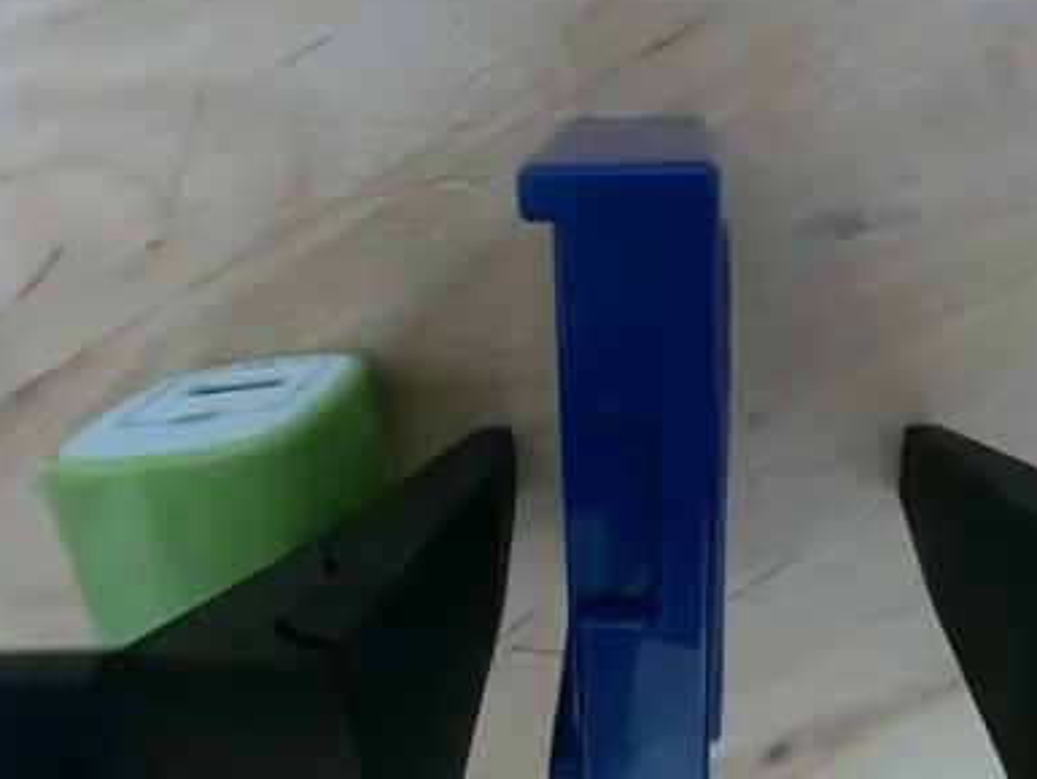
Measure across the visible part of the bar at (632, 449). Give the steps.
True size ≈ 1.5 cm
Edges: (562, 453), (726, 444)
Apparent size = √((726 − 562)² + (453 − 444)²) = 164 px
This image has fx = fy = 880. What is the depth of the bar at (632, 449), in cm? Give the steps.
Distance = focal length × true size ÷ apparent size = 880 × 1.5 ÷ 164 = 8.0 cm
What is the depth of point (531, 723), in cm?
13.5
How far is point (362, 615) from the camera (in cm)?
6.2
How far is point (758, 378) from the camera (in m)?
0.12
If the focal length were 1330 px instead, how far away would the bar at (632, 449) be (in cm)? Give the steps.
Distance = focal length × true size ÷ apparent size = 1330 × 1.5 ÷ 164 = 12.2 cm
